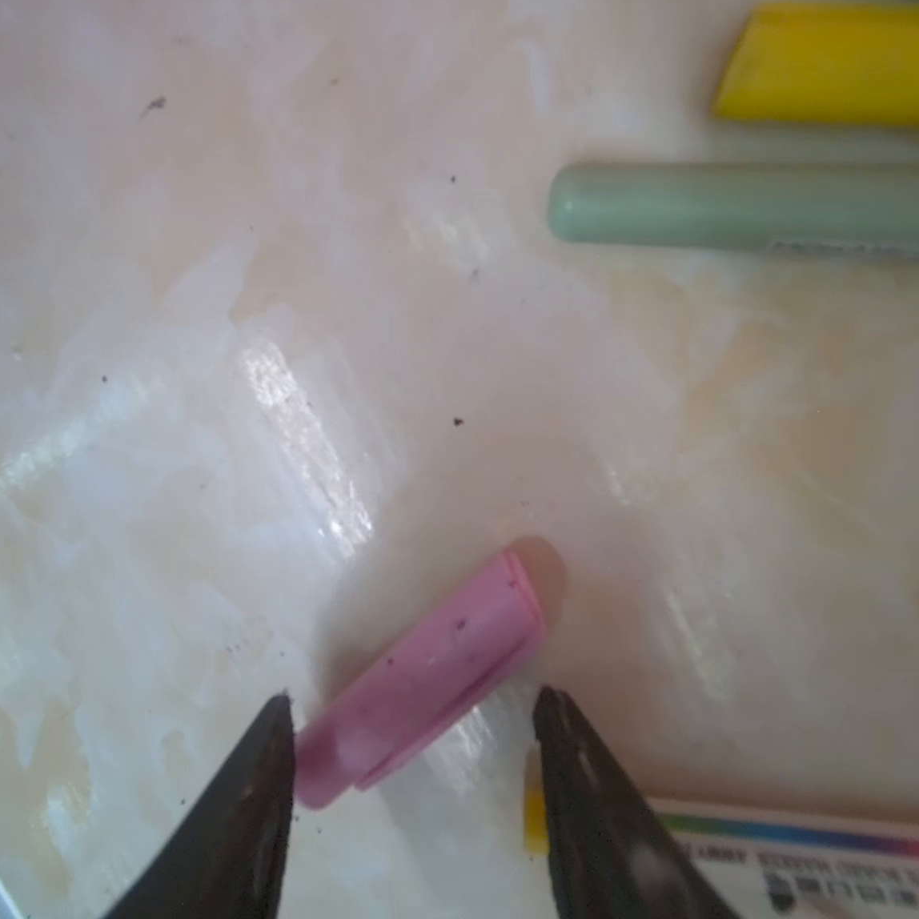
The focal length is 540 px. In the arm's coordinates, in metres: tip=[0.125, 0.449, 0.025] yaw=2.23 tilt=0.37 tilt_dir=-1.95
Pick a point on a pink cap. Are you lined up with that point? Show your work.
Pink cap: at (463, 650)
Going straight down, the gripper lands at: (409, 721)
Gap right in the image ≈ 0.010 m
Gap up in the image ≈ 0.014 m
Image right, in the arm's axes = (cos(yaw), sin(yaw)) = (cos(2.23), sin(2.23)) = (-0.612, 0.790)
Image up, in the arm's axes = (-sin(yaw), cos(yaw)) = (-0.790, -0.612)
Move = gap right × image right + gap up × image up = 0.010 × (-0.612, 0.790) + 0.014 × (-0.790, -0.612) = (-0.017, -0.001) m
New position = tip + move = (0.125, 0.449) + (-0.017, -0.001) = (0.108, 0.448) m
Length of the move = √((-0.017)² + (-0.001)²) = 0.017 m
Lined up (within 0.02 m)? 0.017 < 0.02, so yes
